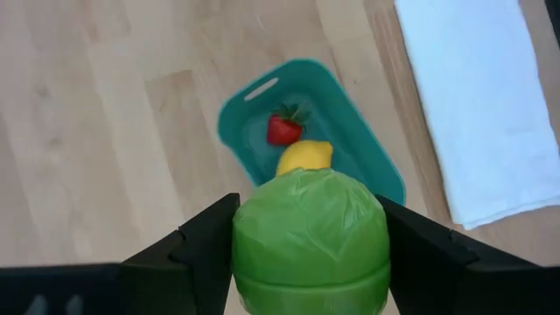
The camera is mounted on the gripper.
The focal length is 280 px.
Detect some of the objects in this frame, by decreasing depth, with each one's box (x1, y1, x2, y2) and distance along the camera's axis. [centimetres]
1. white cloth: [396, 0, 560, 229]; 27.8 cm
2. teal plastic bin: [218, 60, 406, 205]; 26.2 cm
3. red strawberry: [267, 104, 309, 145]; 24.9 cm
4. yellow lemon: [276, 140, 332, 176]; 23.9 cm

